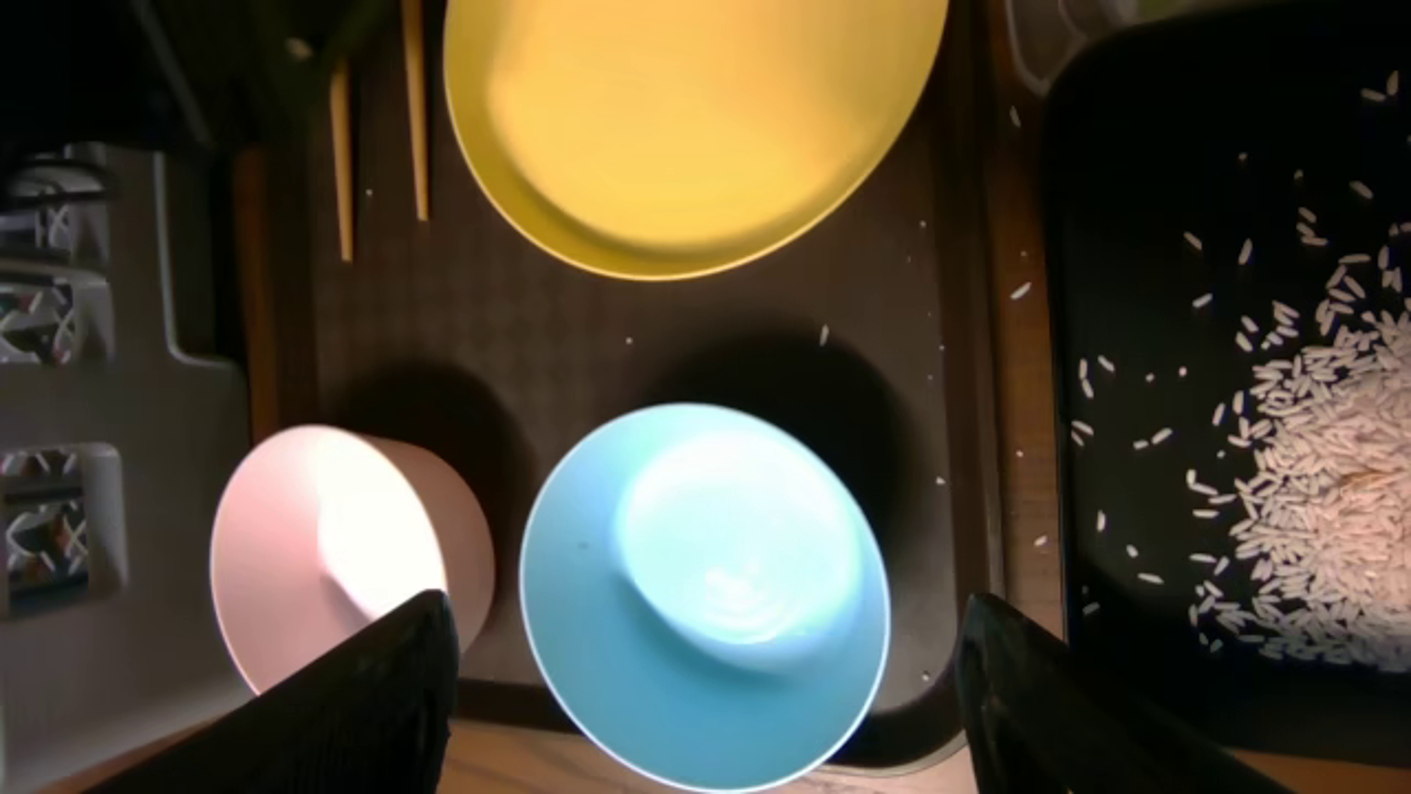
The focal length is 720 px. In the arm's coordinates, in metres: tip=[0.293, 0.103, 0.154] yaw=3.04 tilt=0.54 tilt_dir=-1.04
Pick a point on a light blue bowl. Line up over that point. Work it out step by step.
Light blue bowl: pixel (702, 576)
Where the gripper would land: (857, 496)
Offset right in the image ≈ -0.056 m
Offset up in the image ≈ -0.033 m
Image right, in the arm's axes = (cos(yaw), sin(yaw)) = (cos(3.04), sin(3.04)) = (-0.995, 0.101)
Image up, in the arm's axes = (-sin(yaw), cos(yaw)) = (-0.101, -0.995)
Move = offset right × image right + offset up × image up = -0.056 × (-0.995, 0.101) + (-0.033) × (-0.101, -0.995) = (0.059, 0.027) m
Goal = tip + move = (0.293, 0.103) + (0.059, 0.027) = (0.352, 0.130) m
Length of the move = √(0.059² + 0.027²) = 0.065 m
Lined up already (within 0.02 m)? 0.065 ≥ 0.02, so no
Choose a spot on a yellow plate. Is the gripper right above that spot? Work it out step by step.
Yellow plate: pixel (677, 124)
Where the gripper would land: (857, 496)
Offset right in the image ≈ -0.066 m
Offset up in the image ≈ 0.134 m
Image right, in the arm's axes = (cos(yaw), sin(yaw)) = (cos(3.04), sin(3.04)) = (-0.995, 0.101)
Image up, in the arm's axes = (-sin(yaw), cos(yaw)) = (-0.101, -0.995)
Move = offset right × image right + offset up × image up = -0.066 × (-0.995, 0.101) + 0.134 × (-0.101, -0.995) = (0.052, -0.140) m
Goal = tip + move = (0.293, 0.103) + (0.052, -0.140) = (0.345, -0.037) m
Length of the move = √(0.052² + (-0.140)²) = 0.149 m
Lined up (within 0.02 m)? 0.149 ≥ 0.02, so no
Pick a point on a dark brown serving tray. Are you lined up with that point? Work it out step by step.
Dark brown serving tray: pixel (464, 349)
Where the gripper would land: (857, 496)
Offset right in the image ≈ -0.162 m
Offset up in the image ≈ 0.053 m
Image right, in the arm's axes = (cos(yaw), sin(yaw)) = (cos(3.04), sin(3.04)) = (-0.995, 0.101)
Image up, in the arm's axes = (-sin(yaw), cos(yaw)) = (-0.101, -0.995)
Move = offset right × image right + offset up × image up = -0.162 × (-0.995, 0.101) + 0.053 × (-0.101, -0.995) = (0.156, -0.069) m
Goal = tip + move = (0.293, 0.103) + (0.156, -0.069) = (0.449, 0.034) m
Length of the move = √(0.156² + (-0.069)²) = 0.171 m
Lined up (within 0.02 m)? 0.171 ≥ 0.02, so no
